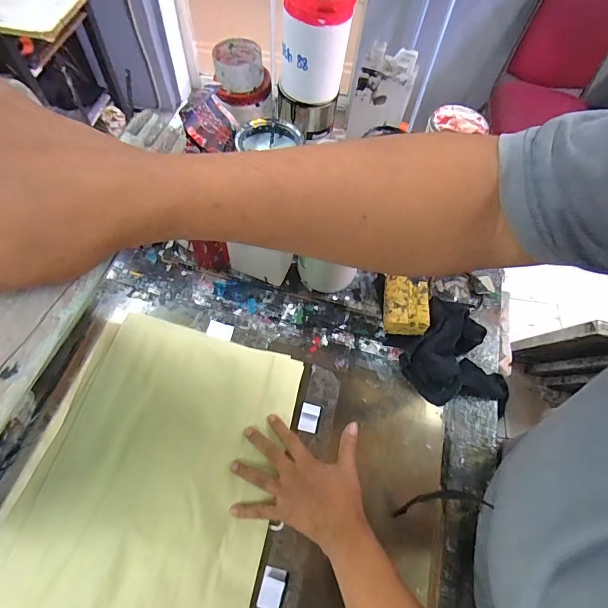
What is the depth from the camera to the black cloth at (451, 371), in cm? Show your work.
Opposite edges: (438, 299), (438, 406)
True span across the line of sight ≈ 17.2 cm
Apparent span = 406 - 299 = 107 px
Focal length ≈ 380 px
Distance = focal length · true span / apparent span = 380 · 17.2 / 107 = 61.1 cm
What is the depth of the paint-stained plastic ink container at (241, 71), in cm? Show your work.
Opposite edges: (241, 38), (241, 105)
True span across the line of sight ≈ 11.6 cm
Apparent span = 105 - 38 = 67 px
Distance = focal length · true span / apparent span = 380 · 11.6 / 67 = 65.8 cm
